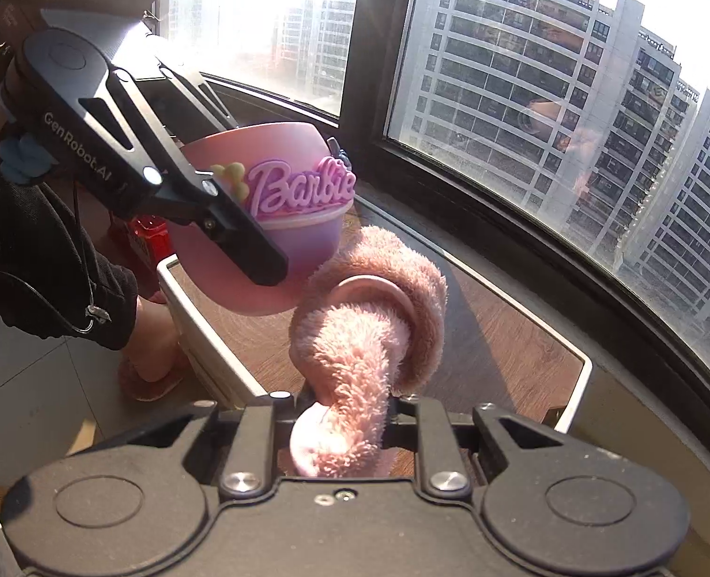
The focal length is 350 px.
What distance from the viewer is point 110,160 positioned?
88mm

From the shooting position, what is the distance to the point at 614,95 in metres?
0.29

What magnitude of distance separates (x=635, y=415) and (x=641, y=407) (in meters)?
0.01

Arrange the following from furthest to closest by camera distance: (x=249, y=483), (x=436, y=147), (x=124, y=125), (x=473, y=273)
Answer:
(x=436, y=147) → (x=473, y=273) → (x=124, y=125) → (x=249, y=483)

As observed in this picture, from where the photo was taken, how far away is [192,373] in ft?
1.41

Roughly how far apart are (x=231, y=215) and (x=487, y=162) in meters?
0.44

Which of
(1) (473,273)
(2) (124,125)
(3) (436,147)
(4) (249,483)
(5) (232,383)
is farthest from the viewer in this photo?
(3) (436,147)

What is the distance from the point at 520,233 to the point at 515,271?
0.172ft

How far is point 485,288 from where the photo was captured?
360 millimetres

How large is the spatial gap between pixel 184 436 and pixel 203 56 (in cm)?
103.7

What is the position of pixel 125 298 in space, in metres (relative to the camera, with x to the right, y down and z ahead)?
(-0.257, 0.009, 0.332)

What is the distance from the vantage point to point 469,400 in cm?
26.4

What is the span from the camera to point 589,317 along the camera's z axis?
39.1 centimetres

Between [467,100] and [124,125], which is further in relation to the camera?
[467,100]

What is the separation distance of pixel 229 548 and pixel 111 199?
0.358ft

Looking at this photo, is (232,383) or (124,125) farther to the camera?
(232,383)

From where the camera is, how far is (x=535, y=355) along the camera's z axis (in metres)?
0.30

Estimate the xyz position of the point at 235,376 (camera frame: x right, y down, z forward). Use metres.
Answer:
(-0.092, 0.067, 0.253)

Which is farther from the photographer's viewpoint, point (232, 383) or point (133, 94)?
point (232, 383)

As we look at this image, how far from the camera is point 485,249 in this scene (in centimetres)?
46.8

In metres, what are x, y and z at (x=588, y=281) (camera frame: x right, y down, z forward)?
(0.306, -0.011, 0.386)

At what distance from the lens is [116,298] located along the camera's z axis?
31.7 centimetres

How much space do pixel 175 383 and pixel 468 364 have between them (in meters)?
0.37
